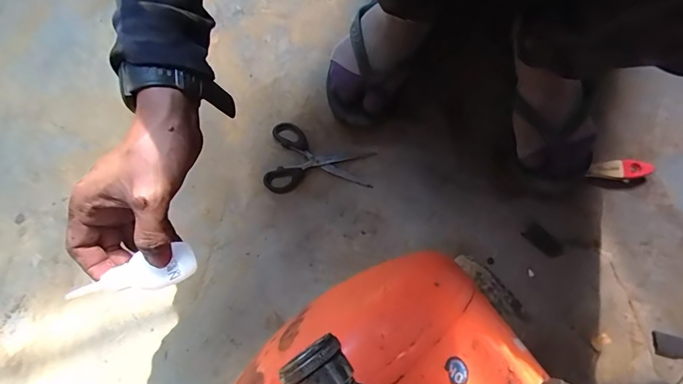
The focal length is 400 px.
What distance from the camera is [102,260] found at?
0.982ft

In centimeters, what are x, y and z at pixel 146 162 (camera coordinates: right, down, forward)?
(-13.1, -2.0, 26.7)

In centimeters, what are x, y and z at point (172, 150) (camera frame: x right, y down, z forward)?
(-11.8, -2.9, 27.9)

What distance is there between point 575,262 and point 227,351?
446 mm

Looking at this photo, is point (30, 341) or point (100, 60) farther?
point (100, 60)

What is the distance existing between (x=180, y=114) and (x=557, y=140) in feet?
1.44

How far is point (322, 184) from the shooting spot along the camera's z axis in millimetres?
530

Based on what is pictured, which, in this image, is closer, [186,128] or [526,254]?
[186,128]

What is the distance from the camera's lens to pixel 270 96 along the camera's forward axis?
0.56m

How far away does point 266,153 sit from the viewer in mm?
539

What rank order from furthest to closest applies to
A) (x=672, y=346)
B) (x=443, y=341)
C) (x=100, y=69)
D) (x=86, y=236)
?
(x=100, y=69) → (x=672, y=346) → (x=86, y=236) → (x=443, y=341)

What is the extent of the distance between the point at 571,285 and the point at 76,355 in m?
0.61

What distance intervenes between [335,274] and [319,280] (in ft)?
0.07

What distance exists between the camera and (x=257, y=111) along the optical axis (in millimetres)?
553

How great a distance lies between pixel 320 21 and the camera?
0.60 m

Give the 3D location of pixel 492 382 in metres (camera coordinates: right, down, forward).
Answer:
(0.089, 0.113, 0.236)

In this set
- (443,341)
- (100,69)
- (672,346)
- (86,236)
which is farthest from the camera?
(100,69)

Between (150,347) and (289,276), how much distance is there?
184 millimetres

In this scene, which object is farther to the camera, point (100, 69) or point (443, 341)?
point (100, 69)

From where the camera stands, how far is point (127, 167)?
270mm

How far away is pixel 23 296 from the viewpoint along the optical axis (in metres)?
0.49

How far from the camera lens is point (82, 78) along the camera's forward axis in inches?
22.52

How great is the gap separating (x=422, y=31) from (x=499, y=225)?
0.905ft
